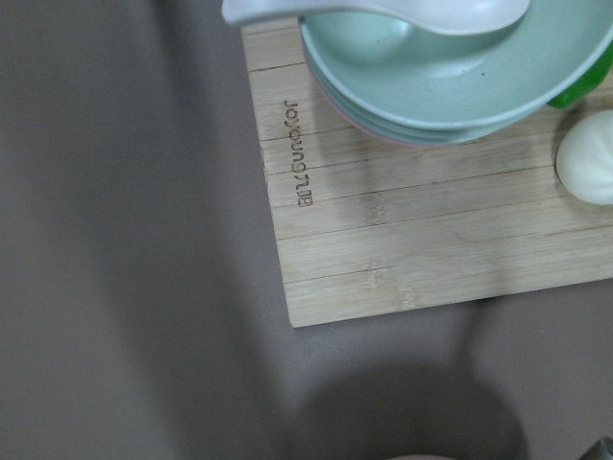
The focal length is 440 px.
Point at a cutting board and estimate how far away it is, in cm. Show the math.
Location: (386, 227)
Edges: (265, 177), (566, 132)
Span in the image = sqrt((566 - 265)**2 + (177 - 132)**2) = 304 px
Actual span ~ 20.2 cm
Depth = focal length * actual span / span in the image = 440 * 20.2 / 304 = 29.2 cm
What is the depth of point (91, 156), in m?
0.309
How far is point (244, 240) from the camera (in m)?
0.319
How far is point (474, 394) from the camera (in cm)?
33.8
